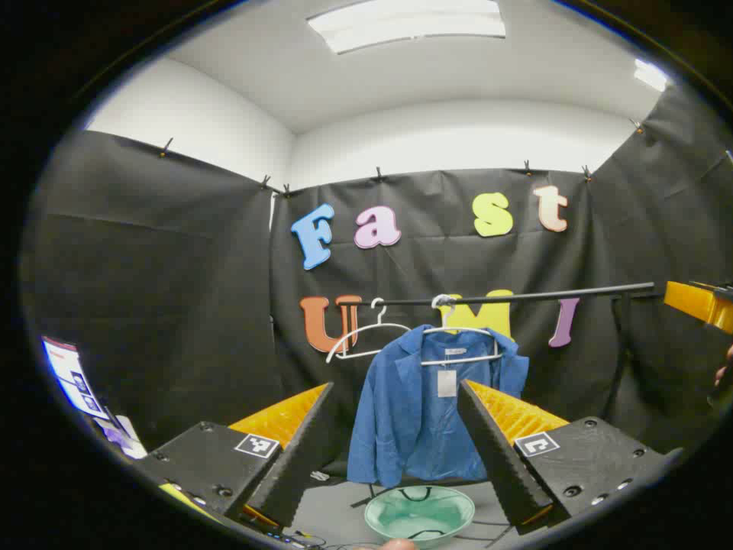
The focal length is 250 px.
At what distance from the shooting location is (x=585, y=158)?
1.076 metres

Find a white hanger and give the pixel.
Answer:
[461,330]

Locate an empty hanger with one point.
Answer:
(365,336)

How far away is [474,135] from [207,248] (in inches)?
75.01

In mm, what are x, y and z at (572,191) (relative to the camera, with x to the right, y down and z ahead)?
(944, -464, 776)

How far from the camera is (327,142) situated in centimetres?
192.0

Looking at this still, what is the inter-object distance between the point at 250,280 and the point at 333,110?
1.983 metres

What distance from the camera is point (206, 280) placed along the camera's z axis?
2.775 ft

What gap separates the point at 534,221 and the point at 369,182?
31.84 inches

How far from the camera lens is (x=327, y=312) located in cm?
107.4

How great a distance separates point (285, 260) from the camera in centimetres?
117.5

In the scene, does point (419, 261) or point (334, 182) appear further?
point (334, 182)

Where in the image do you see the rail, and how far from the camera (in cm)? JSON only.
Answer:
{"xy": [524, 296], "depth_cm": 39.0}

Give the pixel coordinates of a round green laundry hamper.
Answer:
(419, 515)

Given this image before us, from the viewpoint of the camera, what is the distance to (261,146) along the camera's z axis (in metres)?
1.749

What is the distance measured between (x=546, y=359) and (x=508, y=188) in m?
0.878

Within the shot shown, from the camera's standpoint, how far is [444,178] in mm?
1022

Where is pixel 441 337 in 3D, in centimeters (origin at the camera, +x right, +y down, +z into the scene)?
(17.4, 16.7, 53.7)

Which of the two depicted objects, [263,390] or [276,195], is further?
[276,195]

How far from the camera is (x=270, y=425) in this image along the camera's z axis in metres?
0.090

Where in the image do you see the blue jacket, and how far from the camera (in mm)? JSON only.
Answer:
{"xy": [421, 412], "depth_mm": 494}

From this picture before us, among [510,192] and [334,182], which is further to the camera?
[334,182]
